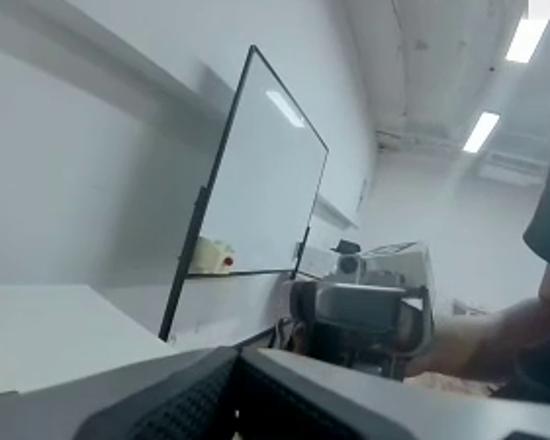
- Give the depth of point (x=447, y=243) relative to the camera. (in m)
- Approx. 4.706 meters
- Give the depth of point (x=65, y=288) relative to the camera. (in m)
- Approx. 0.682 meters
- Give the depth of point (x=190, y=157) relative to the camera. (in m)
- Approx. 1.288 meters
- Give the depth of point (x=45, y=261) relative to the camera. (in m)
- Approx. 0.783 meters
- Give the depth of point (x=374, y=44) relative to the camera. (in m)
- Approx. 2.788 meters
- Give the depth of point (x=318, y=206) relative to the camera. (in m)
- Approx. 3.137 meters
